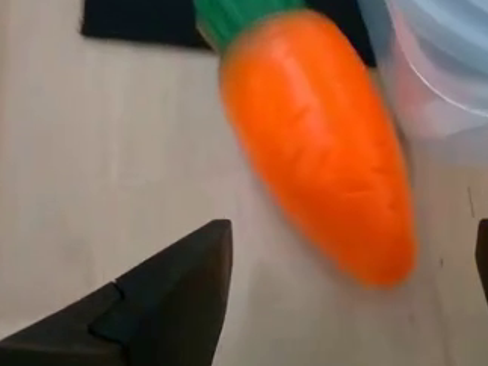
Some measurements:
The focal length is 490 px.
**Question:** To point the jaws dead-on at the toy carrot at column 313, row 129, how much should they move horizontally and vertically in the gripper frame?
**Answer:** left 11 mm; up 22 mm

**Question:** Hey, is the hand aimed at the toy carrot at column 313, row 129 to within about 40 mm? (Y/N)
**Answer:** Y

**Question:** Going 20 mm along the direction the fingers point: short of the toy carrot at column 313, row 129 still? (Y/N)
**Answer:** N

